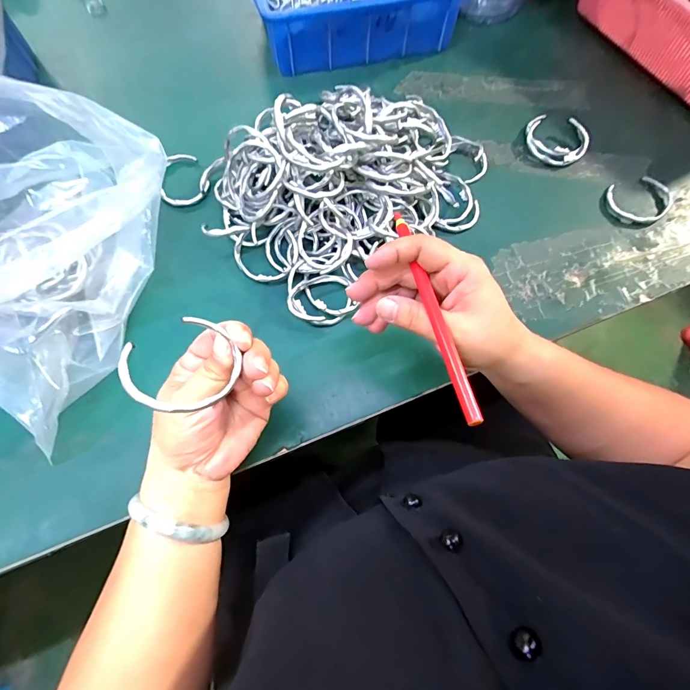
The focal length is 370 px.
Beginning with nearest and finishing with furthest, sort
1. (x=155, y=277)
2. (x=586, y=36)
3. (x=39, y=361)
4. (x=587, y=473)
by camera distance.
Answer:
1. (x=587, y=473)
2. (x=39, y=361)
3. (x=155, y=277)
4. (x=586, y=36)

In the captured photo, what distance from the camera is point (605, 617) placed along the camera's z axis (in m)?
0.147

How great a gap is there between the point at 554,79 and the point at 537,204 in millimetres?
191

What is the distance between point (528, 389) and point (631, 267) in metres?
0.216

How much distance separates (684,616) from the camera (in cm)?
14.1

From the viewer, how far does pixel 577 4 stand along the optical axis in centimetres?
46.2

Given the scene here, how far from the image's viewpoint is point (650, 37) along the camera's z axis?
41.5cm

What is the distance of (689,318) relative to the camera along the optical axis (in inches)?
48.38

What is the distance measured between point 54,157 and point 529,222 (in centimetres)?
43.6

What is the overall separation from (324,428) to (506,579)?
18.6 cm

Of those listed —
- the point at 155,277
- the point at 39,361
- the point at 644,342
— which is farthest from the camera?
the point at 644,342

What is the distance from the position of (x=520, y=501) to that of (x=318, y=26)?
1.650ft

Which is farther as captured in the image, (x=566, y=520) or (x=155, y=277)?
(x=155, y=277)

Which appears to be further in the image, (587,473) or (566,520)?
(587,473)

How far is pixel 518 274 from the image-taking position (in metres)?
0.370

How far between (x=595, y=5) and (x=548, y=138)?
0.602 feet

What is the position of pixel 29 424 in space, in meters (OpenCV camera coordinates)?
(-0.227, 0.057, 0.266)

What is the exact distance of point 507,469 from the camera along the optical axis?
0.753ft

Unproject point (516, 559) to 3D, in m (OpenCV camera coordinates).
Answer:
(0.081, 0.101, 0.174)

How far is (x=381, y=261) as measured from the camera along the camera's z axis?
0.246m

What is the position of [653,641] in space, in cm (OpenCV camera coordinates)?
(11.5, 11.0, 13.8)

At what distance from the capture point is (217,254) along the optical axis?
0.374 m
